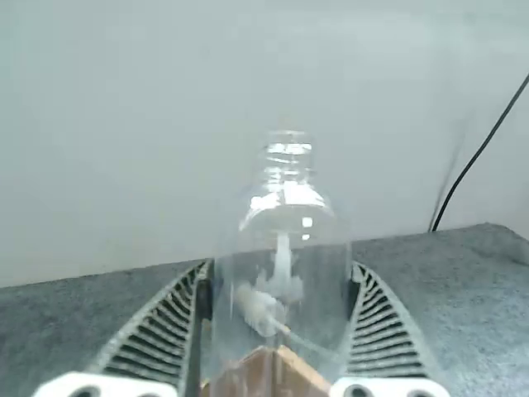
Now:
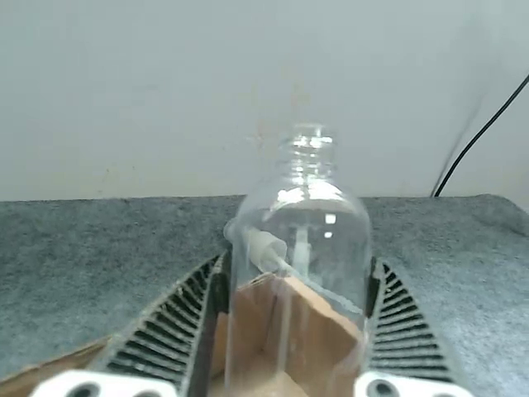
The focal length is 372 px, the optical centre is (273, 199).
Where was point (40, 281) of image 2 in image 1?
[48, 368]
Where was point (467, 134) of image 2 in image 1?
[455, 168]
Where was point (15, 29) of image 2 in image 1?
[13, 130]
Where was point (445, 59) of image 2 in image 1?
[421, 103]
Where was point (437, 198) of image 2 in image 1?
[435, 232]
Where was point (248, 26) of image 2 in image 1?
[229, 99]
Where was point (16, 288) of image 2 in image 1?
[27, 377]
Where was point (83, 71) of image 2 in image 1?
[80, 159]
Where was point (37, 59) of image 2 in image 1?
[36, 154]
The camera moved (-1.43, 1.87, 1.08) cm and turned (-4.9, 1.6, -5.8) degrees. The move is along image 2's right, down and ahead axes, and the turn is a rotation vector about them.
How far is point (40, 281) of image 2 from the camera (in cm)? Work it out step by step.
Same point in image 1: (48, 368)
Lens distortion: small
With the camera's turn undone = (48, 368) rotated by (4.9, -1.6, 5.8) degrees = (27, 310)
Shift in y = 310 - 281 = 29 px
Pixels from centre = 310 - 199 = 111 px
Depth = (focal length * move down - pixels from centre * move ahead) / shift = (372 * 1.87 - 111 * 1.08) / 29 = (695.64 - 119.88) / 29 = 575.76 / 29 = 19.9 cm
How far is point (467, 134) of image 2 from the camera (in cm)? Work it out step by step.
Same point in image 1: (455, 168)
Lens distortion: small
With the camera's turn undone = (455, 168) rotated by (4.9, -1.6, 5.8) degrees = (448, 154)
Shift in y = 154 - 134 = 20 px
Pixels from centre = 154 - 199 = -45 px
Depth = (focal length * move down - pixels from centre * move ahead) / shift = (372 * 1.87 - (-45) * 1.08) / 20 = (695.64 - (-48.6)) / 20 = 744.24 / 20 = 37.2 cm
